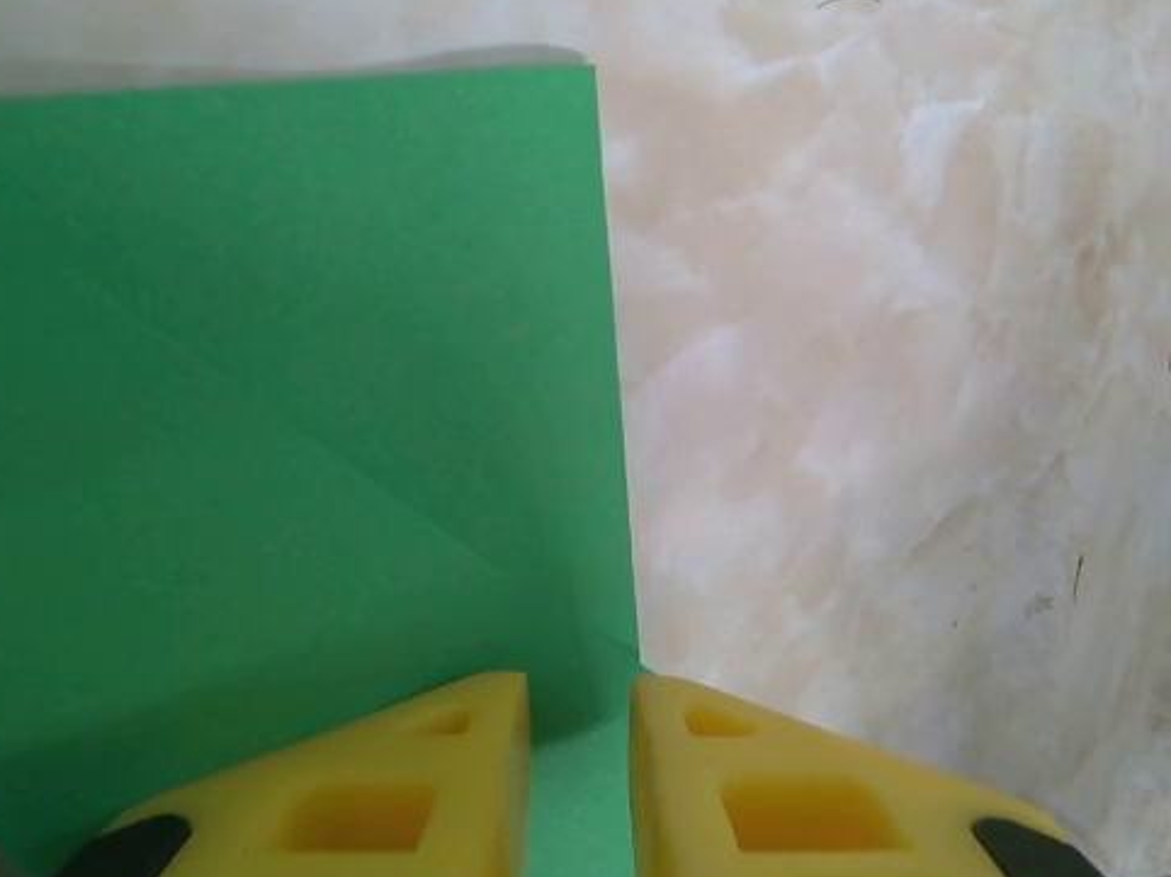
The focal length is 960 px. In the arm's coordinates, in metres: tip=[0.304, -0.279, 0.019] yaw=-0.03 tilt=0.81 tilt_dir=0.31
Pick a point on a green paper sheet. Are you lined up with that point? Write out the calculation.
Green paper sheet: at (217, 409)
Spot straight below the gripper: (558, 706)
Offset right in the picture ≈ -0.032 m
Offset up in the picture ≈ 0.036 m
Picture right, in the arm's axes = (cos(yaw), sin(yaw)) = (cos(-0.03), sin(-0.03)) = (1.000, -0.030)
Picture up, in the arm's axes = (-sin(yaw), cos(yaw)) = (0.030, 1.000)
Move = offset right × picture right + offset up × picture up = -0.032 × (1.000, -0.030) + 0.036 × (0.030, 1.000) = (-0.031, 0.037) m
Target = tip + move = (0.304, -0.279) + (-0.031, 0.037) = (0.273, -0.242) m
Length of the move = √((-0.031)² + 0.037²) = 0.048 m
Lined up (within 0.02 m)? 0.048 ≥ 0.02, so no
